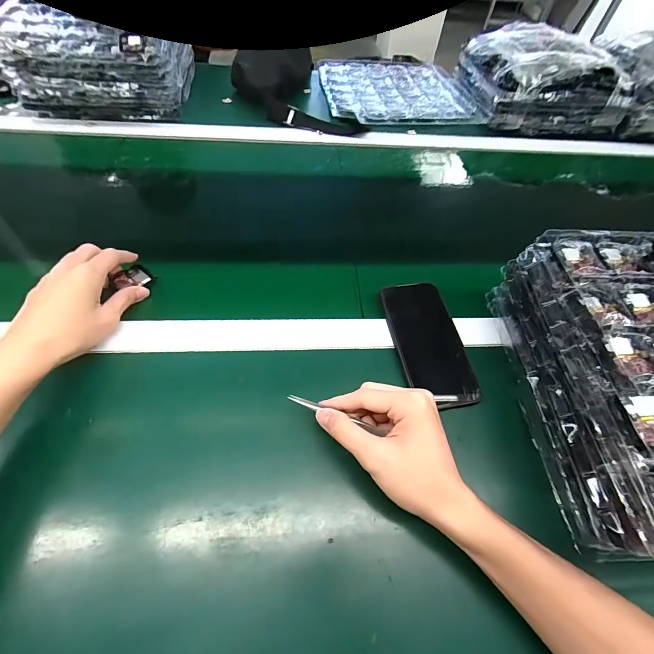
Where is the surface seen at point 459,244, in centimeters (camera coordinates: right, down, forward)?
(43.4, -27.0, 114.3)

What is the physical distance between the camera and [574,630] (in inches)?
9.46

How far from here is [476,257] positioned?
3.677ft

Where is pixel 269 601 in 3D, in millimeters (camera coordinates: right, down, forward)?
(-46, 221, 280)

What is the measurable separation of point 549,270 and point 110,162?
0.798 m

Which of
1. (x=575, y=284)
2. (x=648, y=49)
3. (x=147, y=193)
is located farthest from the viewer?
(x=147, y=193)

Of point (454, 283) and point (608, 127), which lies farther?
point (454, 283)

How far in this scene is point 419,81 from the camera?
77.8 cm

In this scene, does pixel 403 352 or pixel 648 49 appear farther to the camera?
pixel 648 49

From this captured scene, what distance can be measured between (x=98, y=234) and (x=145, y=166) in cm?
63.3

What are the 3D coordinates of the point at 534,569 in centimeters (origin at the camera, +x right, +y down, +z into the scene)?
(14.9, 17.5, 25.1)

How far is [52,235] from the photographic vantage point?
113.6 cm

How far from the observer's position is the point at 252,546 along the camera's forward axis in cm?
29.3

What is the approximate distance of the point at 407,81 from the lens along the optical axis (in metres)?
0.772

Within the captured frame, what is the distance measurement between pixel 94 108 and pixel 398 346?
2.274 feet

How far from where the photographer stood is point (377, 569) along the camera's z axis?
0.949ft

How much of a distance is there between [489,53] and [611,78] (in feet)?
0.781

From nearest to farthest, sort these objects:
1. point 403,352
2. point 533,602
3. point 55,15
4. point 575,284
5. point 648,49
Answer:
point 533,602, point 575,284, point 403,352, point 55,15, point 648,49

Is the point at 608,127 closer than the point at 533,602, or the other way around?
the point at 533,602

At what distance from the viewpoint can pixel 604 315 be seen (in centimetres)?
30.2

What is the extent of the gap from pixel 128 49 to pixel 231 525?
712 millimetres

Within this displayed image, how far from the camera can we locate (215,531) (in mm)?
296

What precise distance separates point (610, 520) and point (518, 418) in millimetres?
124
